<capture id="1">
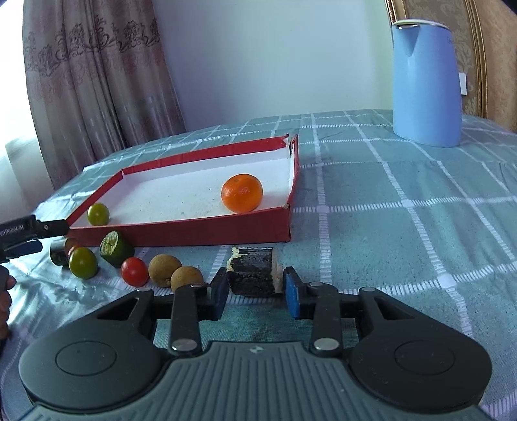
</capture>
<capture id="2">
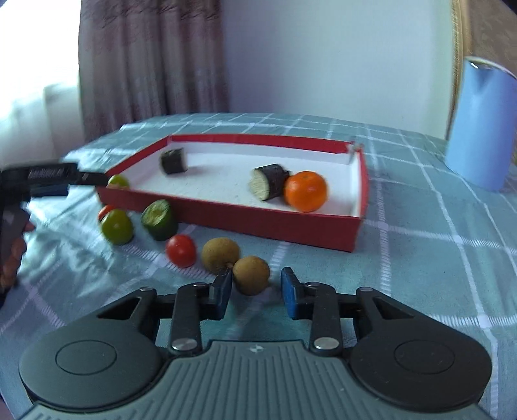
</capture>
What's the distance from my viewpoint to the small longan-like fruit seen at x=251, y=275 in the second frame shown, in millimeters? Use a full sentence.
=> The small longan-like fruit seen at x=251, y=275 in the second frame shown lies at roughly 147 mm from the camera.
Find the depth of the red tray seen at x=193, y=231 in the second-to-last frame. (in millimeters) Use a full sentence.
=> The red tray seen at x=193, y=231 in the second-to-last frame lies at roughly 210 mm from the camera.
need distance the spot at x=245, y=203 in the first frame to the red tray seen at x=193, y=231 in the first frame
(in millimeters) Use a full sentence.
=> In the real scene, the spot at x=245, y=203 in the first frame and the red tray seen at x=193, y=231 in the first frame are separated by 61 mm, point to point.
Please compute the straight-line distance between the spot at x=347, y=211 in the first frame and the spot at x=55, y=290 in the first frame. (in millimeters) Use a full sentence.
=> Between the spot at x=347, y=211 in the first frame and the spot at x=55, y=290 in the first frame, the distance is 332 mm.
